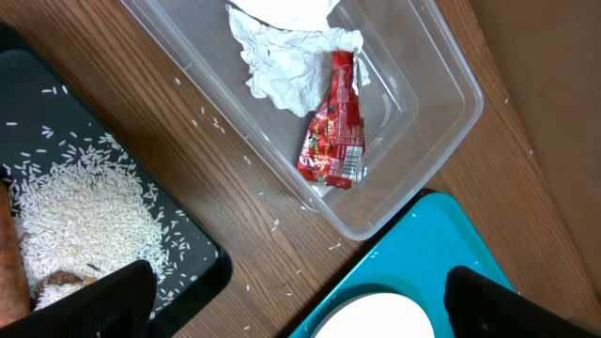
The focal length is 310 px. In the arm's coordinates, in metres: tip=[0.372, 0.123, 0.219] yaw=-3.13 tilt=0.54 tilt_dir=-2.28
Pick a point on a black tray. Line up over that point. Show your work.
Black tray: pixel (34, 108)
Going straight down, the gripper lands at: (217, 190)
Error right in the image ≈ -0.144 m
Error up in the image ≈ 0.072 m
Image right, in the arm's axes = (cos(yaw), sin(yaw)) = (cos(-3.13), sin(-3.13)) = (-1.000, -0.012)
Image up, in the arm's axes = (-sin(yaw), cos(yaw)) = (0.012, -1.000)
Move = error right * image right + error up * image up = -0.144 * (-1.000, -0.012) + 0.072 * (0.012, -1.000) = (0.145, -0.070) m
New position = tip + move = (0.372, 0.123) + (0.145, -0.070) = (0.517, 0.053) m
Length of the move = sqrt(0.145^2 + (-0.070)^2) = 0.161 m
Already lined up (within 0.02 m)? 0.161 >= 0.02, so no
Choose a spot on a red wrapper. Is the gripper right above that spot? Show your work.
Red wrapper: pixel (332, 153)
Going straight down, the gripper lands at: (217, 190)
Error right in the image ≈ 0.112 m
Error up in the image ≈ 0.038 m
Image right, in the arm's axes = (cos(yaw), sin(yaw)) = (cos(-3.13), sin(-3.13)) = (-1.000, -0.012)
Image up, in the arm's axes = (-sin(yaw), cos(yaw)) = (0.012, -1.000)
Move = error right * image right + error up * image up = 0.112 * (-1.000, -0.012) + 0.038 * (0.012, -1.000) = (-0.112, -0.039) m
New position = tip + move = (0.372, 0.123) + (-0.112, -0.039) = (0.260, 0.084) m
Length of the move = sqrt((-0.112)^2 + (-0.039)^2) = 0.119 m
Lined up (within 0.02 m)? 0.119 >= 0.02, so no
